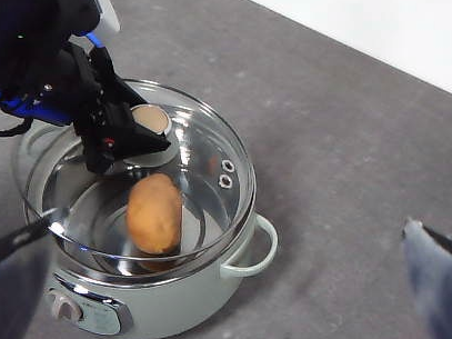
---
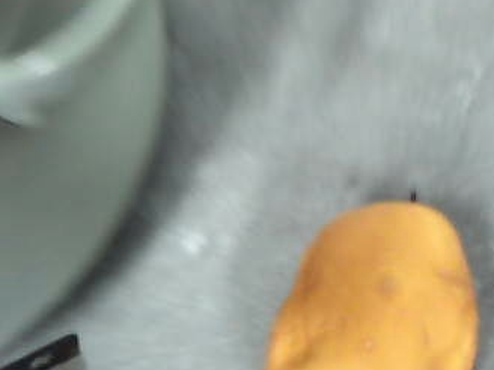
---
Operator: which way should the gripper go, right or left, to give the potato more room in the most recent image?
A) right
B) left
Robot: B
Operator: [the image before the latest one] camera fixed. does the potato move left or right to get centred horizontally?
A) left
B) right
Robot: B
